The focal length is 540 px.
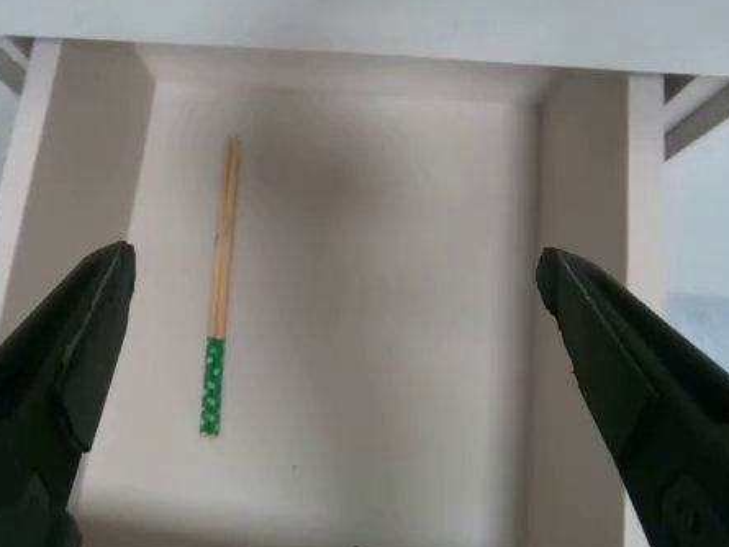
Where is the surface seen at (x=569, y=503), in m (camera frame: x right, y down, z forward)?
(0.117, 0.133, 0.323)

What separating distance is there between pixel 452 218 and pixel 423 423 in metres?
0.158

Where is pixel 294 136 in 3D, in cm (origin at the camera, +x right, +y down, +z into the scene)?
(-5.8, -11.0, 42.7)

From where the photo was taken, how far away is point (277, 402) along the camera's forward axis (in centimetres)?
40.1

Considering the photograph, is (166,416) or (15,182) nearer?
(15,182)

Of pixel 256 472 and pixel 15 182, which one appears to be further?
pixel 256 472

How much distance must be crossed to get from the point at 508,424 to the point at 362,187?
0.210m

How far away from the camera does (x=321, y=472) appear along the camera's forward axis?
1.287 ft

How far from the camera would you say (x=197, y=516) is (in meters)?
0.382

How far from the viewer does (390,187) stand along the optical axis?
1.409ft

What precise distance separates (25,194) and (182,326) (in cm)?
16.4

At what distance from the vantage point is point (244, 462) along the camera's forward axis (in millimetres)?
390

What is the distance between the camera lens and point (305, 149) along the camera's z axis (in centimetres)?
42.8

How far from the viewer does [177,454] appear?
1.274ft

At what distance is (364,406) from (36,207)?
26.0cm

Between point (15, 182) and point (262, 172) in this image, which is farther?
point (262, 172)

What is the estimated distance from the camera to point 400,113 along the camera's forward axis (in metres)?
0.429

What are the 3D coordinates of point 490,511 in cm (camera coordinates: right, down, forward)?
(8.9, 17.1, 39.4)

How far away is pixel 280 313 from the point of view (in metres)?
0.414

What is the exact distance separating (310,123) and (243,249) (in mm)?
115

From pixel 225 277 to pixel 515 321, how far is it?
225mm
